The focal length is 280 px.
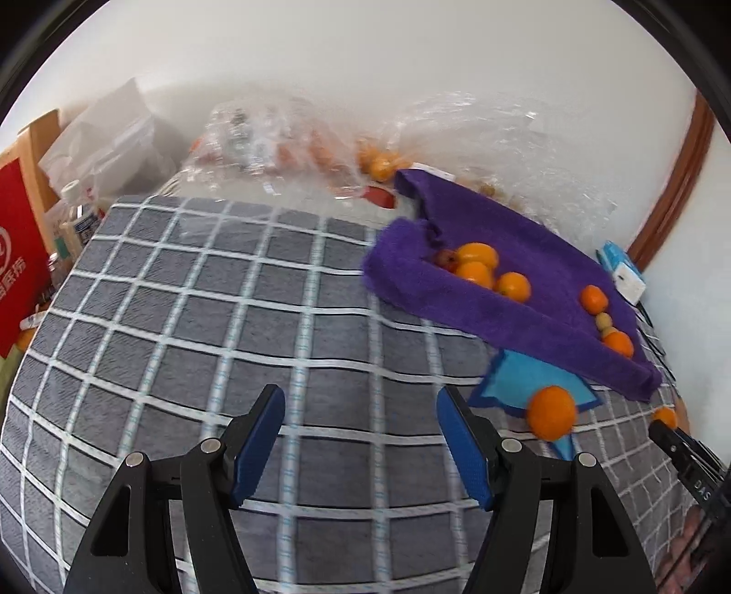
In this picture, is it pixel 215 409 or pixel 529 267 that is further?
pixel 529 267

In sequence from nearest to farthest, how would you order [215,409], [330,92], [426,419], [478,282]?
1. [215,409]
2. [426,419]
3. [478,282]
4. [330,92]

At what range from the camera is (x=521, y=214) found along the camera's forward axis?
33.2 centimetres

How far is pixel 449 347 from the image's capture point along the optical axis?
0.186 metres

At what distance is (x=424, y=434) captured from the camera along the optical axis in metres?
0.141

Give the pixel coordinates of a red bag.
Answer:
(18, 265)

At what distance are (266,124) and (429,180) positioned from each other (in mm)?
196

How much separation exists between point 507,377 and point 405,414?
0.091m

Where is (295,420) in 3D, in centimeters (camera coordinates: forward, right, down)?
(13.0, -3.3, 5.1)

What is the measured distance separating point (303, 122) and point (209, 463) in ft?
1.073

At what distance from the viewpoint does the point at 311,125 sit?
264 mm

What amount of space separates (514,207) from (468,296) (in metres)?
0.256

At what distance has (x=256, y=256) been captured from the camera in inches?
7.57

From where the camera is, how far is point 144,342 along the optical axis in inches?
5.07

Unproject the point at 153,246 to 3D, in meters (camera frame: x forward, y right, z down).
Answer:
(0.171, -0.163, -0.056)

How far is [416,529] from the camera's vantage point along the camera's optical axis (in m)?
0.106

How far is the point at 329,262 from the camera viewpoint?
0.679ft

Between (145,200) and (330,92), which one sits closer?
(145,200)
